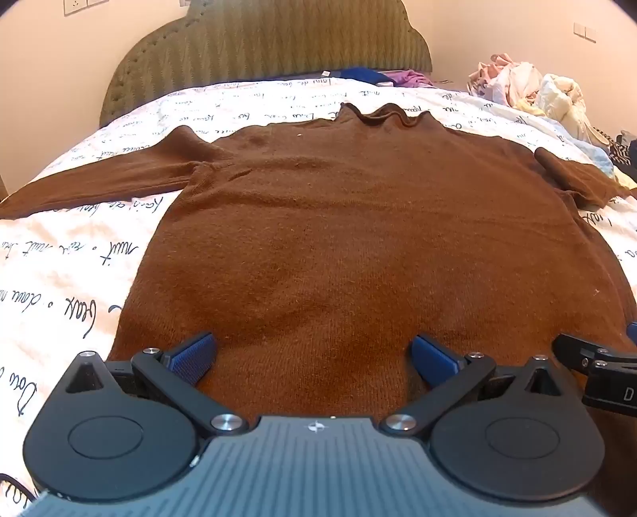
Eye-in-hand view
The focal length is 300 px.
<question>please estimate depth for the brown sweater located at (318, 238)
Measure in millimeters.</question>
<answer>about 197 mm</answer>
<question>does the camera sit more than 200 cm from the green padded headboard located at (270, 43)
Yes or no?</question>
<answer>no</answer>
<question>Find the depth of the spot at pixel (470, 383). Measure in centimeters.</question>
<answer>about 7.4 cm</answer>
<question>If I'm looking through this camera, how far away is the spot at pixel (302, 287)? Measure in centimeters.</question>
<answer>about 16.5 cm</answer>
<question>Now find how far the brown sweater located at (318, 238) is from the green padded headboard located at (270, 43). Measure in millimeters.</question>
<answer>about 1237 mm</answer>
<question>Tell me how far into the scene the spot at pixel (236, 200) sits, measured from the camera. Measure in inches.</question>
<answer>about 9.2 in</answer>
